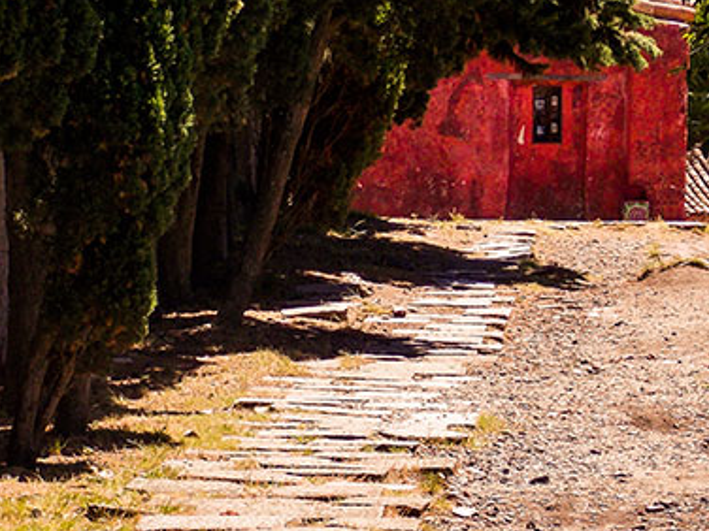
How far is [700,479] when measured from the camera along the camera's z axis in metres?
20.0

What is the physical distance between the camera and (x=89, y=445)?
21.5 m

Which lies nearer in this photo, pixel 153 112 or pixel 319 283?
pixel 153 112

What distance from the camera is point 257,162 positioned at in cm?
3903

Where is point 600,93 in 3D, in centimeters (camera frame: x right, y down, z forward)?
(434, -305, 5803)

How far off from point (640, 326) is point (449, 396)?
24.6 ft

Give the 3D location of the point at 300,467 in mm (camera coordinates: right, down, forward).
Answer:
(-334, 1258, 20373)

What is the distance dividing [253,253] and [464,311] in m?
2.57

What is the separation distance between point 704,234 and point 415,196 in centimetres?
1062

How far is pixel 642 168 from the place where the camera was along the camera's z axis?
190 ft

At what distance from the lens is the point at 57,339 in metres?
19.8

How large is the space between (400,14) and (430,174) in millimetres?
23546

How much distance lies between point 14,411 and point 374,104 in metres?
17.3

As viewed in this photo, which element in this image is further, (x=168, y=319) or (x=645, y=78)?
(x=645, y=78)

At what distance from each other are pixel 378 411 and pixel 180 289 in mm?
9391

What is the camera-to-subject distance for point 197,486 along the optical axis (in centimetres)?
1941

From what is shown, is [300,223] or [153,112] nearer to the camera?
[153,112]

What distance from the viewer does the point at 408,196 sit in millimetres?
57126

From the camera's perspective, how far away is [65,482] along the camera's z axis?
19385mm

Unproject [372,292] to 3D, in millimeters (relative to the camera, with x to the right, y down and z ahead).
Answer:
(203, 310, 37179)

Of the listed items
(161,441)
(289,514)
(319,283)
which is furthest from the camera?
(319,283)

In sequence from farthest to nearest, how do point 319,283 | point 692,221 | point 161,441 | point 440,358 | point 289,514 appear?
point 692,221 > point 319,283 > point 440,358 > point 161,441 > point 289,514

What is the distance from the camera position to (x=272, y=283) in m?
35.9
